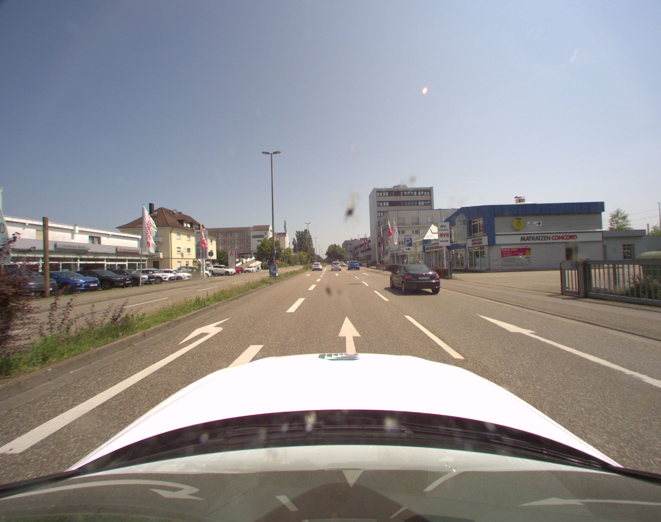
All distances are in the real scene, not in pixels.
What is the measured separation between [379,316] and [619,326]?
5.03 m

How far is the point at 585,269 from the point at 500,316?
462 cm

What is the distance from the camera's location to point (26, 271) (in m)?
3.35

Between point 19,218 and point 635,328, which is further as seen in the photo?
point 19,218

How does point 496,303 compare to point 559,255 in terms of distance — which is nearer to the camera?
point 496,303

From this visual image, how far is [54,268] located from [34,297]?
1.57 feet

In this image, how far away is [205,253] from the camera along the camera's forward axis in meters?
32.6

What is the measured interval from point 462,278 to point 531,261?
1292 cm

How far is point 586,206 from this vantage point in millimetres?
24656

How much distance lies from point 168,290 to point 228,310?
14199 millimetres

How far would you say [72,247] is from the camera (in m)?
23.9

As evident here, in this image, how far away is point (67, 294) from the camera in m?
3.64

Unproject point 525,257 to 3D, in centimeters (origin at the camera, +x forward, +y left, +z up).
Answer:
(2467, -1904, 23)

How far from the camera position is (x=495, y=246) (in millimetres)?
24605

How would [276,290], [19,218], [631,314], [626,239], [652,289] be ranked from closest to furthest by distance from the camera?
1. [631,314]
2. [652,289]
3. [276,290]
4. [19,218]
5. [626,239]

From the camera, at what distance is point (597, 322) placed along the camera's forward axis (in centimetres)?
565

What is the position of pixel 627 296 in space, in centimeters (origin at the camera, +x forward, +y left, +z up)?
(745, -880, -108)

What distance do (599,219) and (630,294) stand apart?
83.2 feet

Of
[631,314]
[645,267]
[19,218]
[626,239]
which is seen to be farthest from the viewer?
[626,239]

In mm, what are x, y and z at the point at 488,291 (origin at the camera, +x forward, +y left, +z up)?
(11047, -6850, -1410)

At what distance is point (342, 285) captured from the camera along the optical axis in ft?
52.9

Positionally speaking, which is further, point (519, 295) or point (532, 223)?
point (532, 223)

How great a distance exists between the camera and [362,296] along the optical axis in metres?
10.8
